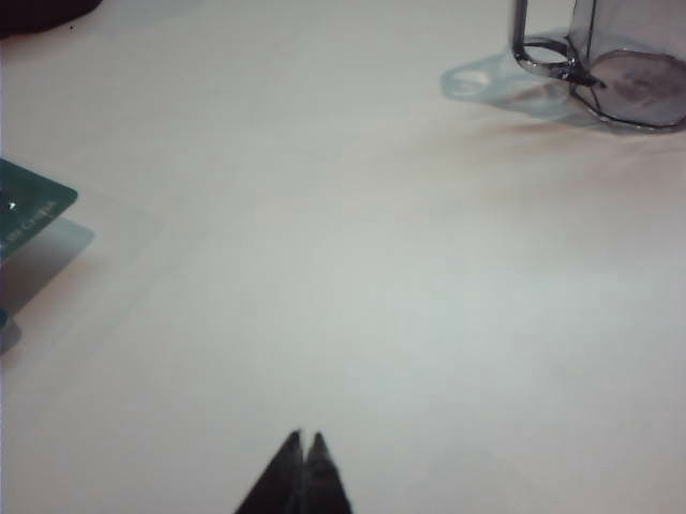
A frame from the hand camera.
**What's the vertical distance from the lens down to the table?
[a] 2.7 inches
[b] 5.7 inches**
[b]

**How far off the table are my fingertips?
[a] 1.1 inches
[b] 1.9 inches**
[b]

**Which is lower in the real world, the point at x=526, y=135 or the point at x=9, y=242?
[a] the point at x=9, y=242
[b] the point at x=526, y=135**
[b]

